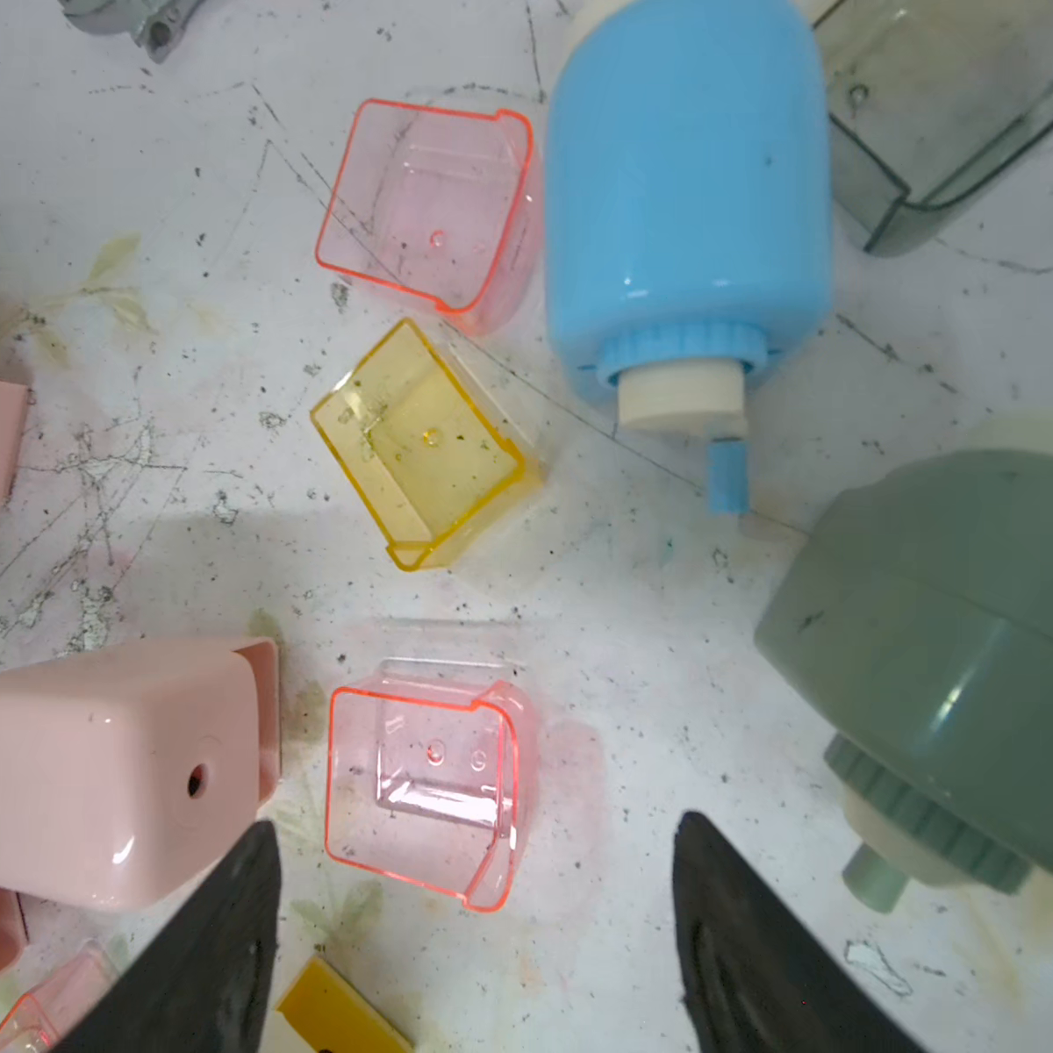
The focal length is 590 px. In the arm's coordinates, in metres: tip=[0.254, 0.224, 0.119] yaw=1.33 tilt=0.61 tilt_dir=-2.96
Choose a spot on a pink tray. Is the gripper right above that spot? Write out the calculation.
Pink tray: at (424, 784)
Where the gripper would land: (561, 710)
Error right in the picture ~ -0.049 m
Error up in the picture ~ -0.026 m
Picture right, in the arm's axes = (cos(yaw), sin(yaw)) = (cos(1.33), sin(1.33)) = (0.238, 0.971)
Picture up, in the arm's axes = (-sin(yaw), cos(yaw)) = (-0.971, 0.238)
Move = error right * picture right + error up * picture up = -0.049 * (0.238, 0.971) + (-0.026) * (-0.971, 0.238) = (0.014, -0.054) m
Target = tip + move = (0.254, 0.224) + (0.014, -0.054) = (0.268, 0.170) m
Length of the move = sqrt(0.014**2 + (-0.054)**2) = 0.056 m
Lined up (within 0.02 m)? 0.056 >= 0.02, so no
